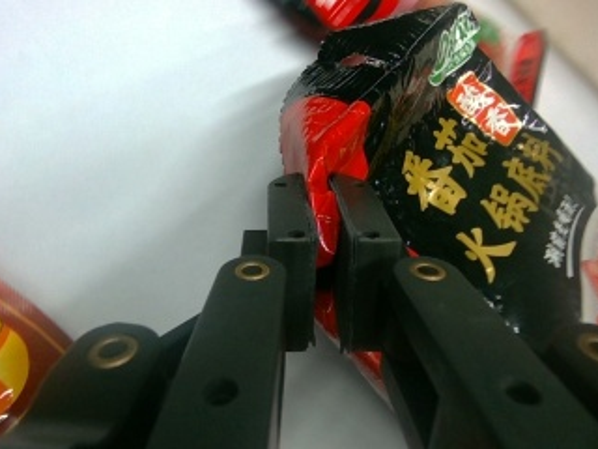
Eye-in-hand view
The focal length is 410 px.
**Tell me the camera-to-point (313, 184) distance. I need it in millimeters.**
Looks like 103 mm.

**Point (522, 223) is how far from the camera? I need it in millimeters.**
Maybe 133 mm.

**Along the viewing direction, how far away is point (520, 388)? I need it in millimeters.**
Roughly 50 mm from the viewpoint.

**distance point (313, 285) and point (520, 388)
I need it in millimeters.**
Around 42 mm, point to point.

